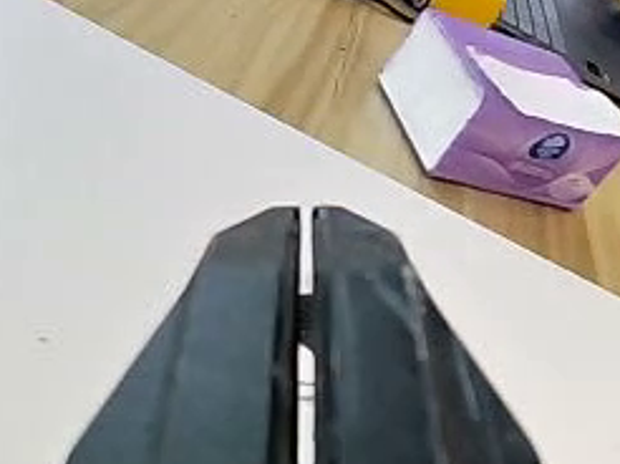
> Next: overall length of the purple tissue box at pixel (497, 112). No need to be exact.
The maximum extent of the purple tissue box at pixel (497, 112) is roughly 154 mm.
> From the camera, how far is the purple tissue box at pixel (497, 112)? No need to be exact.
The range from the camera to the purple tissue box at pixel (497, 112) is 432 mm.
